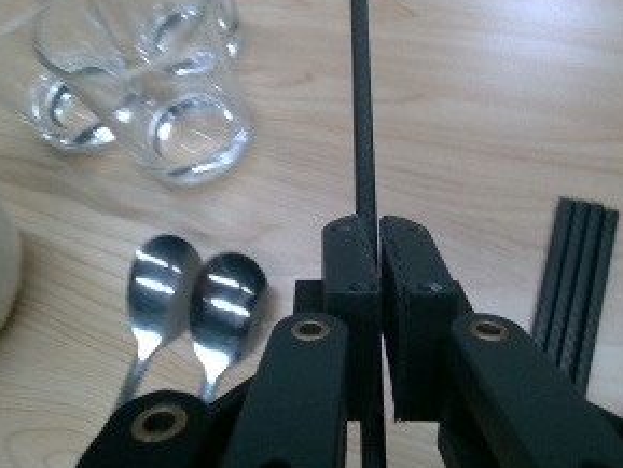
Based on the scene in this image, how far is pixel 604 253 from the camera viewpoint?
0.200 m

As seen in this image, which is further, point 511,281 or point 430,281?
point 511,281

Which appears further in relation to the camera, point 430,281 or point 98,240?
point 98,240

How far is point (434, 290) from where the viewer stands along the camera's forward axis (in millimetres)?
75

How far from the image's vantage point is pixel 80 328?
227 mm

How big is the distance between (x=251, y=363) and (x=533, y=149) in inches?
6.79

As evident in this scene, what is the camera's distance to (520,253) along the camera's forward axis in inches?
8.27

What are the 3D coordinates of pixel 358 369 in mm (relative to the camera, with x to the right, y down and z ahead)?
(8, 23, 80)

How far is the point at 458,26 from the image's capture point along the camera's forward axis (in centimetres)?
27.4

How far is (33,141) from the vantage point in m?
0.282

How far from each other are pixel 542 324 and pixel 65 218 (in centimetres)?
24.1

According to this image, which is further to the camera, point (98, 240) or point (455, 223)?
point (98, 240)

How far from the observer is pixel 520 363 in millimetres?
63

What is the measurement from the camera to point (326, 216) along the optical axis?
233 millimetres

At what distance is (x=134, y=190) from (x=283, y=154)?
83mm

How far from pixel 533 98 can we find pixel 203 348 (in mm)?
210

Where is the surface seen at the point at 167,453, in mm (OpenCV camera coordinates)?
(-16, 24, 53)
